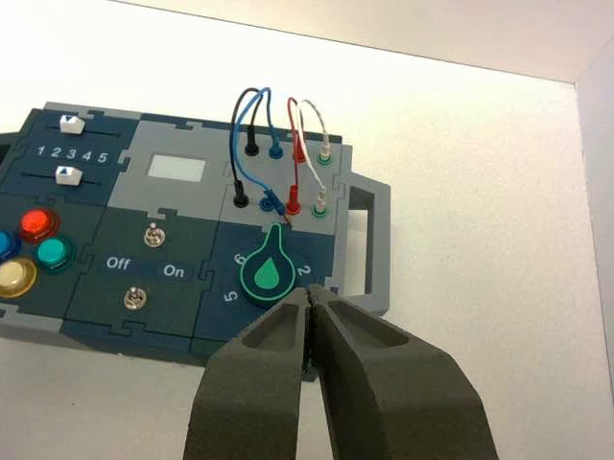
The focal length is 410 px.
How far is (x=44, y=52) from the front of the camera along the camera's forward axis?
53.0 centimetres

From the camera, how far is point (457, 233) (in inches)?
17.95

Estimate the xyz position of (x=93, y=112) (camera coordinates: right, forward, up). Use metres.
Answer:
(-0.207, 0.381, 0.114)

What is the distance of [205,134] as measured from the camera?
38.2 cm

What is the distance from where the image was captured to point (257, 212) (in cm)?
34.8

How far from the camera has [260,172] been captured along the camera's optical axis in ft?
1.208

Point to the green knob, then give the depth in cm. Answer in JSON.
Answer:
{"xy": [269, 274], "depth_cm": 29.8}

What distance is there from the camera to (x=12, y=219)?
12.87 inches

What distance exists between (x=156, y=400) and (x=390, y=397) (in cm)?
33.7

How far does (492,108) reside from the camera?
21.51 inches

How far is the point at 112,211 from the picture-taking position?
338 millimetres

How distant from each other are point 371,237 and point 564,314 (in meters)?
0.227

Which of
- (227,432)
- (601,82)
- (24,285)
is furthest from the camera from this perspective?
(601,82)

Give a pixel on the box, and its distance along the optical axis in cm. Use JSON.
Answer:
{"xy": [210, 331], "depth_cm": 29.8}

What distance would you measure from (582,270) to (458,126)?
217 millimetres

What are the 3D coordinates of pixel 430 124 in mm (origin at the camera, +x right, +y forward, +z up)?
(154, 526, 134)

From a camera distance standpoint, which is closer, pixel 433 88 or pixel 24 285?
pixel 24 285

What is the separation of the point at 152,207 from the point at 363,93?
12.92 inches

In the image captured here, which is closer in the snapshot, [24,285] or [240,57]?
[24,285]
